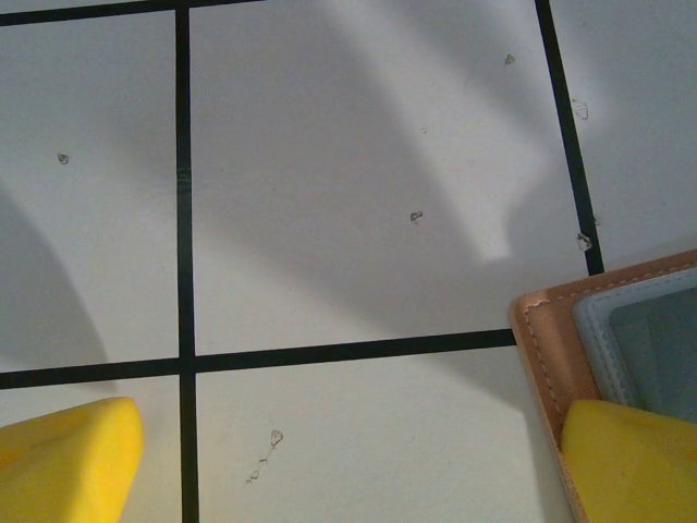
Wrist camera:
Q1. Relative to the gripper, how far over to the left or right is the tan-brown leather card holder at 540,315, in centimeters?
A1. 4.4 centimeters right

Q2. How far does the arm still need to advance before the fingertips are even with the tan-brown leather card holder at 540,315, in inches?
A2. 0.7 inches

